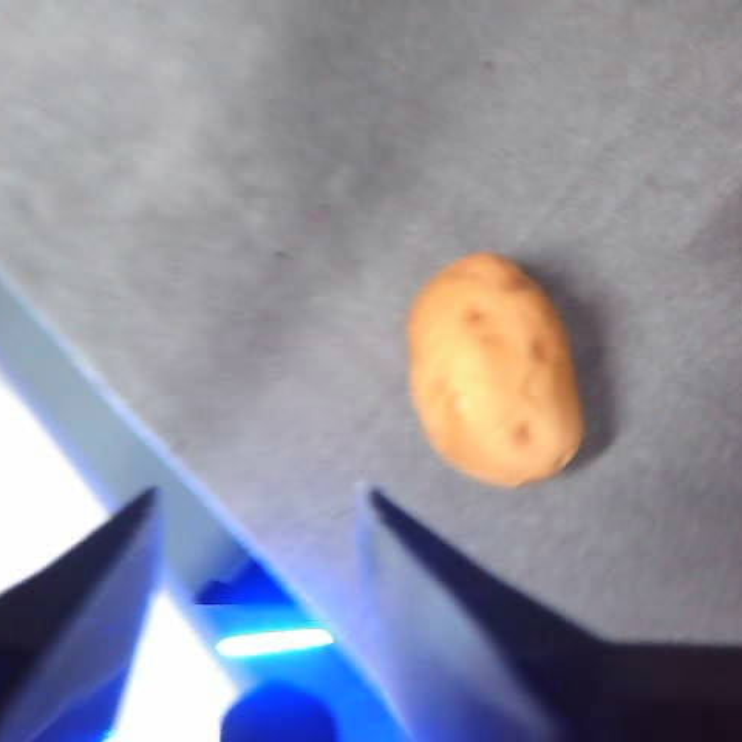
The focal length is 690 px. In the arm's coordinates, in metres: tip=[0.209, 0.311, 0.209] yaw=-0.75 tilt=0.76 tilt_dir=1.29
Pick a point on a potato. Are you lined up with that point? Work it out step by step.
Potato: pixel (496, 371)
Spot straight below the gripper: (442, 547)
Error right in the image ≈ 0.034 m
Error up in the image ≈ 0.062 m
Image right, in the arm's axes = (cos(yaw), sin(yaw)) = (cos(-0.75), sin(-0.75)) = (0.732, -0.682)
Image up, in the arm's axes = (-sin(yaw), cos(yaw)) = (0.682, 0.732)
Move = error right × image right + error up × image up = 0.034 × (0.732, -0.682) + 0.062 × (0.682, 0.732) = (0.067, 0.022) m
New position = tip + move = (0.209, 0.311) + (0.067, 0.022) = (0.276, 0.333) m
Length of the move = √(0.067² + 0.022²) = 0.071 m
Lined up (within 0.02 m)? 0.071 ≥ 0.02, so no
